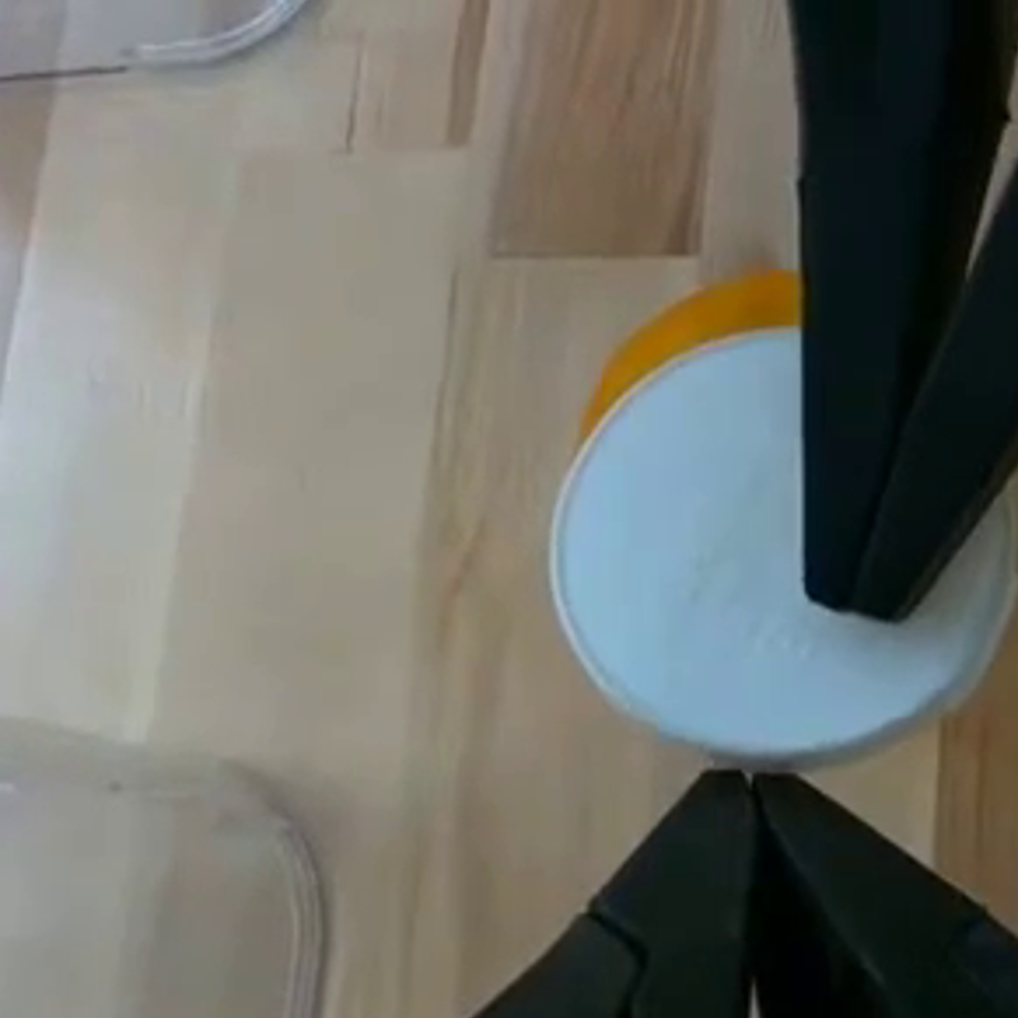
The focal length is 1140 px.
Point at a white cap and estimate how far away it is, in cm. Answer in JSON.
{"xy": [778, 683], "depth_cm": 9.5}
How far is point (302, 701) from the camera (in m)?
0.20
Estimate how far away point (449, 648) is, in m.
0.20
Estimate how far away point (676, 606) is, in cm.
9.8
